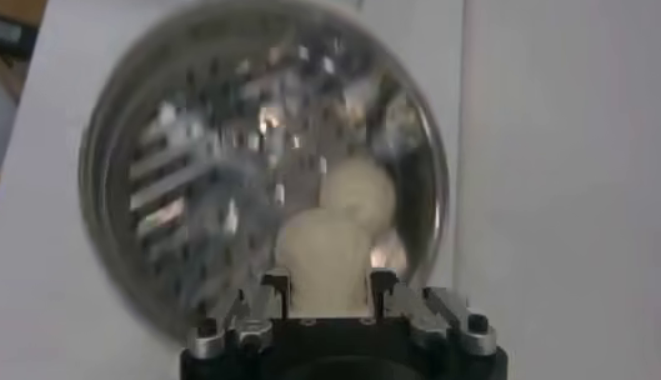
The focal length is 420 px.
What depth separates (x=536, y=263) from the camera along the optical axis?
560 mm

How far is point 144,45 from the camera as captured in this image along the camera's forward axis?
29.1 cm

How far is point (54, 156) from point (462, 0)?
0.612m

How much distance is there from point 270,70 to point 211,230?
0.157 m

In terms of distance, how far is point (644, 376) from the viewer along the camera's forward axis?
1.815 ft

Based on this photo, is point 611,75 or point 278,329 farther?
point 611,75

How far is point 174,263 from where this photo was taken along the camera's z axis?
0.339 meters

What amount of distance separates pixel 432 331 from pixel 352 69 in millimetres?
281

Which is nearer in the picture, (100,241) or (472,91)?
(100,241)

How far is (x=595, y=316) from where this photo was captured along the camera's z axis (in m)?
0.549

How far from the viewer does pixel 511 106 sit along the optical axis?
1.916 feet

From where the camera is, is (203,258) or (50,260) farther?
(50,260)

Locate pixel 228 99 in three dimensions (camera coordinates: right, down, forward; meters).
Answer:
(-0.095, -0.083, 0.376)

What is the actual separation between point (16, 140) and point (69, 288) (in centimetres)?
17.5

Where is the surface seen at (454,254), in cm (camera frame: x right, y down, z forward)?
(17.6, 9.2, 60.3)

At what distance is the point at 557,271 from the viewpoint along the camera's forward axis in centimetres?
56.0

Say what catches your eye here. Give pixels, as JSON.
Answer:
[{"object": "held baozi", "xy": [328, 260]}]

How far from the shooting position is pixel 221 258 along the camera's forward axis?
35.3cm
